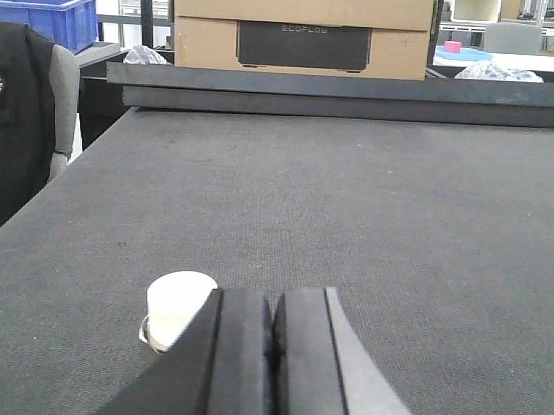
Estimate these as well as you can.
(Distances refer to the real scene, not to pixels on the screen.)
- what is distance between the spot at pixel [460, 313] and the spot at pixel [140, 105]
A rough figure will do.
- Approximately 70 centimeters.
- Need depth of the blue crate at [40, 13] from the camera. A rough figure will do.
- Approximately 139 centimeters.
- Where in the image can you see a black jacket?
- [0, 122]
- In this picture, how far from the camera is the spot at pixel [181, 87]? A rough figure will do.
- Approximately 88 centimeters.
